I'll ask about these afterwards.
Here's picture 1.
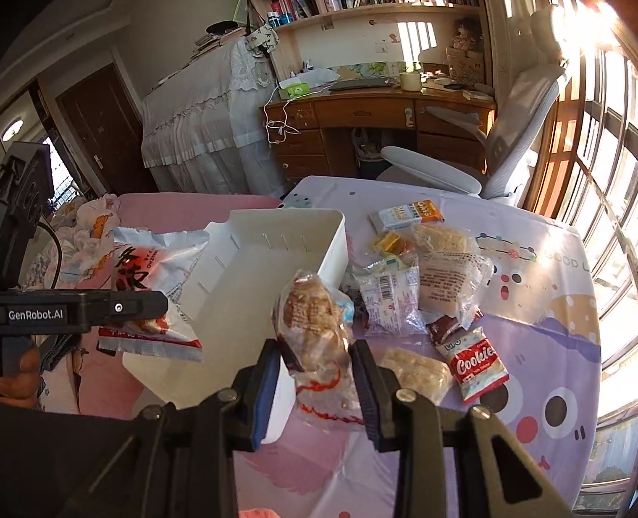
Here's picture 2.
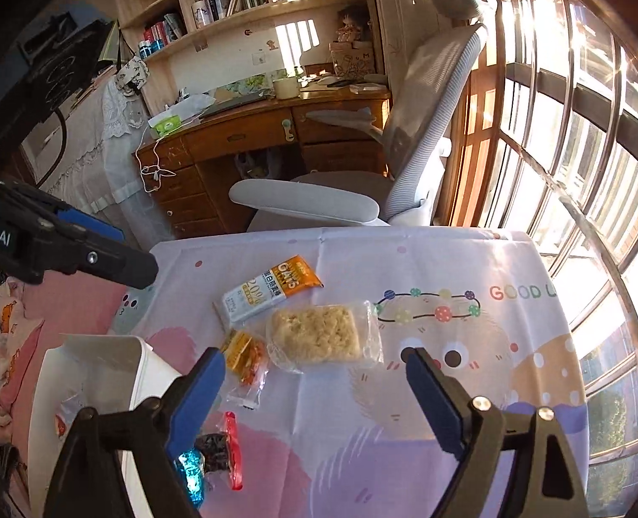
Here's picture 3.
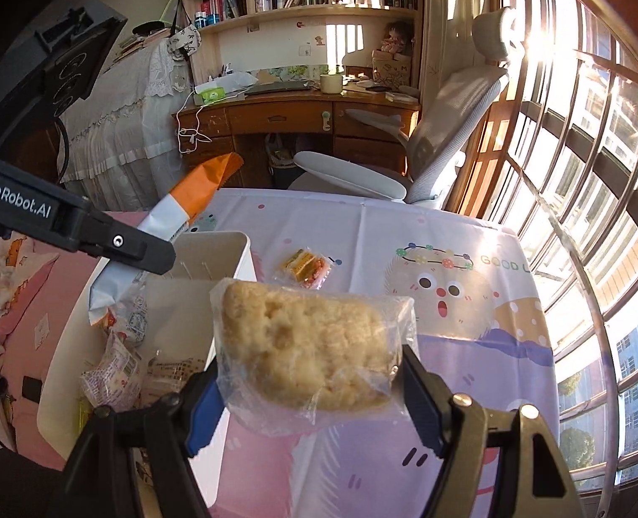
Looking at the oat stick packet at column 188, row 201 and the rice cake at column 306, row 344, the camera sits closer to the rice cake.
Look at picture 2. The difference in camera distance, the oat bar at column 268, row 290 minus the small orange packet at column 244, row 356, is 49 mm.
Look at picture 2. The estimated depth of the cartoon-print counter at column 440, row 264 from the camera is 294 mm.
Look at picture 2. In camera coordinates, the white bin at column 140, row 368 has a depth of 157 mm.
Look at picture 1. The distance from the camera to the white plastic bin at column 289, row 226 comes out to 412 mm.
